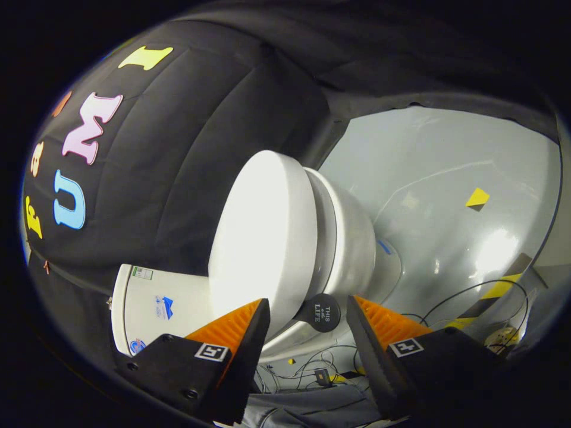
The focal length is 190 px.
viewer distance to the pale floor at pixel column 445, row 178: 325 millimeters.
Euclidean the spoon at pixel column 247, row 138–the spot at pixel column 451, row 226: Not in frame.
